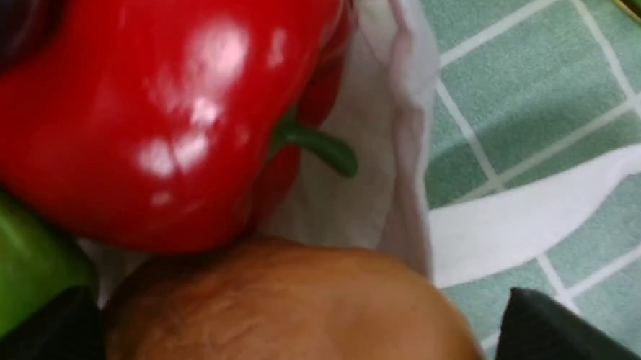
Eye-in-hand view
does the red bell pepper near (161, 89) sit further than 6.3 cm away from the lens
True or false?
True

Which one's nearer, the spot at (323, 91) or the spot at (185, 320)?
spot at (185, 320)

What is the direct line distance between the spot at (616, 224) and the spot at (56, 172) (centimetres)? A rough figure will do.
16

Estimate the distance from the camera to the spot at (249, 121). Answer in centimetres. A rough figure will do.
12

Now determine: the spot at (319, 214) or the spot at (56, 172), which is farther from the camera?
spot at (319, 214)

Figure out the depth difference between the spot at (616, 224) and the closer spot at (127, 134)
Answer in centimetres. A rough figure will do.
8

